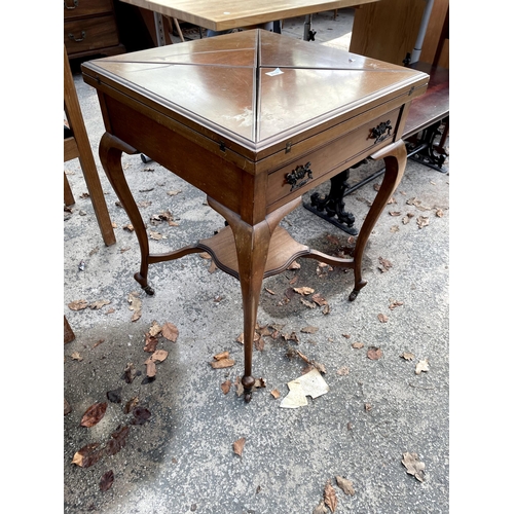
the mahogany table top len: 0.7 metres
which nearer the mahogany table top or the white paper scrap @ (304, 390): the mahogany table top
